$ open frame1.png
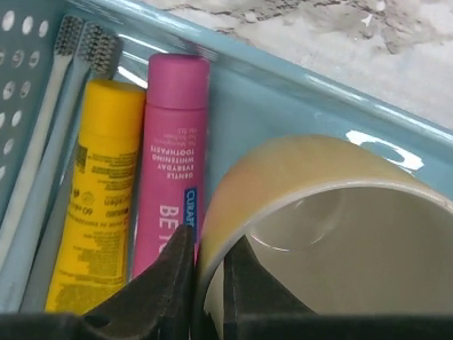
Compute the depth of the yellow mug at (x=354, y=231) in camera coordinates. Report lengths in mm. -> 183 mm
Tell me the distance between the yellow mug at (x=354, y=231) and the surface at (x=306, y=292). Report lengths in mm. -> 32 mm
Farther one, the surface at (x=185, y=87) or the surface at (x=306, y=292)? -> the surface at (x=185, y=87)
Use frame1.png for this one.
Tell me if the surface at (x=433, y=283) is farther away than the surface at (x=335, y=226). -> nope
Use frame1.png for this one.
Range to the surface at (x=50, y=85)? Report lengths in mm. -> 226 mm
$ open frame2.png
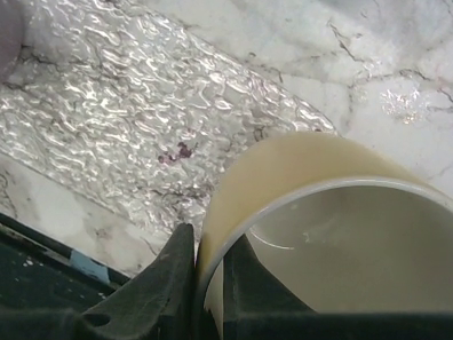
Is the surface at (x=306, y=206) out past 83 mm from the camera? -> yep
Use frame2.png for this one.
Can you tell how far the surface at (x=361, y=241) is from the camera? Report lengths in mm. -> 172 mm
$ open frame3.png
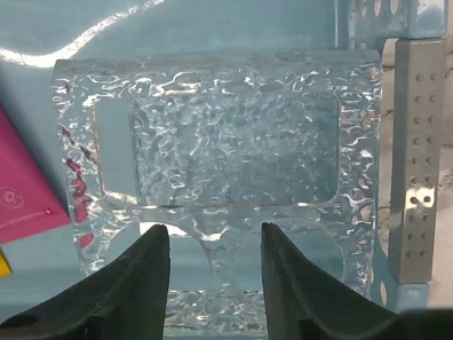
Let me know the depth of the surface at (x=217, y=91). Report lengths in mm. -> 135 mm
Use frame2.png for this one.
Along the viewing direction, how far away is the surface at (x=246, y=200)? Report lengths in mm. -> 117 mm
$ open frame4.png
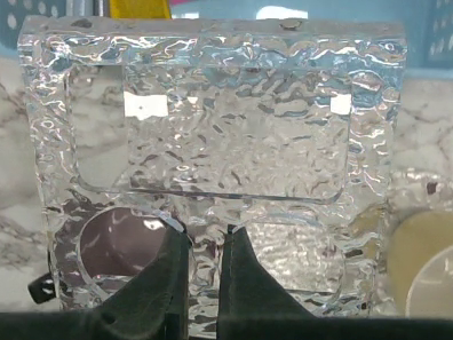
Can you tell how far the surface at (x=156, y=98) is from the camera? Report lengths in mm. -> 131 mm
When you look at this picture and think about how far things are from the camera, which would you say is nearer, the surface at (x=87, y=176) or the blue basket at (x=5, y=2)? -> the surface at (x=87, y=176)
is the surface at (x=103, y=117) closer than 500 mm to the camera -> yep
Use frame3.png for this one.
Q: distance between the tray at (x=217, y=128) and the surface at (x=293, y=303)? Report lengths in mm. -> 68 mm
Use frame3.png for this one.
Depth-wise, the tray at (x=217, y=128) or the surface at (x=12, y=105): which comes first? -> the tray at (x=217, y=128)
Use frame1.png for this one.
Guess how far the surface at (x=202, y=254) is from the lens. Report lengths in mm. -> 119 mm
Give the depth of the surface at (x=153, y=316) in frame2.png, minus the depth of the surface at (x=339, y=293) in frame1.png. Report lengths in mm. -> -96 mm
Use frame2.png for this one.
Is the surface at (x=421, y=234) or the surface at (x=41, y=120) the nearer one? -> the surface at (x=421, y=234)
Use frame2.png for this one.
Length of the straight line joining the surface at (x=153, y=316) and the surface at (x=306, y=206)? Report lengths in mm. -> 124 mm
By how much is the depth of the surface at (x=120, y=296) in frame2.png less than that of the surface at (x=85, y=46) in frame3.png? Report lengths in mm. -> 127 mm
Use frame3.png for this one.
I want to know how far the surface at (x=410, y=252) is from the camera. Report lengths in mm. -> 144 mm
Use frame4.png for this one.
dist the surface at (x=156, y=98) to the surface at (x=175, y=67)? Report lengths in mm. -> 11 mm
